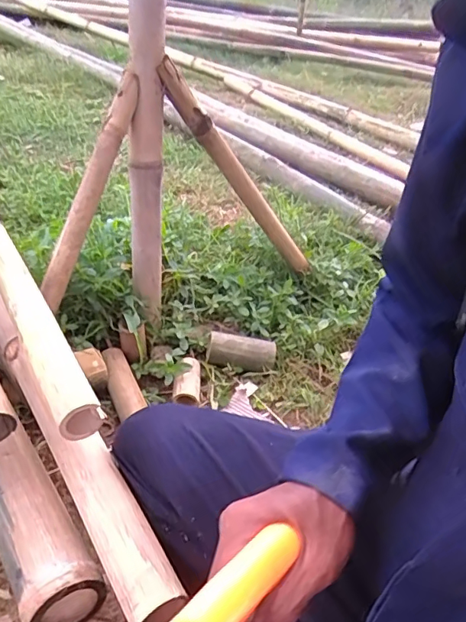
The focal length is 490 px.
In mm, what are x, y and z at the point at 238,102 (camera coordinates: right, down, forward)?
(26, -957, 2261)

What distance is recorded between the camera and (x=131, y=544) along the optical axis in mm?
484

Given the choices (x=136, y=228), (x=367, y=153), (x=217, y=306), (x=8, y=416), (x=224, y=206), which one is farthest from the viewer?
(x=367, y=153)

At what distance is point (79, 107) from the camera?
1876mm

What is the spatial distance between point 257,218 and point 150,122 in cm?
30.1

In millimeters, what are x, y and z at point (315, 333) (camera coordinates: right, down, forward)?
(173, 48, 1039)

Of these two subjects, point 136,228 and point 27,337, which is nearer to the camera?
point 27,337

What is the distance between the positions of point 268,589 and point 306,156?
5.293ft

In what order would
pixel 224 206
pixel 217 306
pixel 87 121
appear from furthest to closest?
pixel 87 121, pixel 224 206, pixel 217 306

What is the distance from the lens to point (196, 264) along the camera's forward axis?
1099 mm

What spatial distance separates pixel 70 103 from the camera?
6.191 ft

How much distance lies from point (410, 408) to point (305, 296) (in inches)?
31.72

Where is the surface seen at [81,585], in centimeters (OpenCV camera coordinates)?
(-15.4, 27.8, 49.8)

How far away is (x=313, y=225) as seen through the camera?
136.5cm

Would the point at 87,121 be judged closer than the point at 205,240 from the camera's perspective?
No

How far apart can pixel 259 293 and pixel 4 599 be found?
69.4 cm

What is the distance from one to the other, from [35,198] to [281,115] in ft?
4.059

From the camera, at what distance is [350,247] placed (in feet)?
4.312

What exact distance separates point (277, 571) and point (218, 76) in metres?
2.615

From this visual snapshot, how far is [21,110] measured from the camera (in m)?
1.722

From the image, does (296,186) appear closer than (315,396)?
No

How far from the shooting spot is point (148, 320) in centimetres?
96.6

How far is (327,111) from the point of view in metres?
2.268
